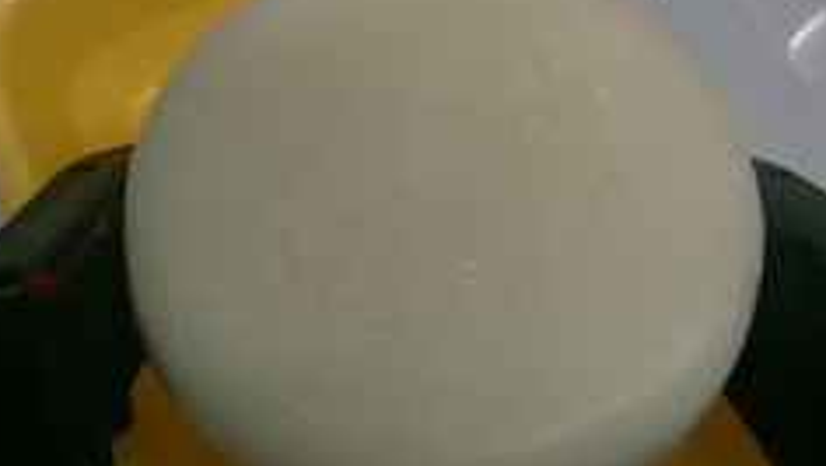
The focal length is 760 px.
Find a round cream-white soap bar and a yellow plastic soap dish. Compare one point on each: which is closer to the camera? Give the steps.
Round cream-white soap bar: at (446, 218), depth: about 6.8 cm
Yellow plastic soap dish: at (96, 8), depth: about 12.5 cm
Depths: 6.8 < 12.5
Closer to the camera: round cream-white soap bar
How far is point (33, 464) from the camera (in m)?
0.069
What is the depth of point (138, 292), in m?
0.073
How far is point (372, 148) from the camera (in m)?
0.071
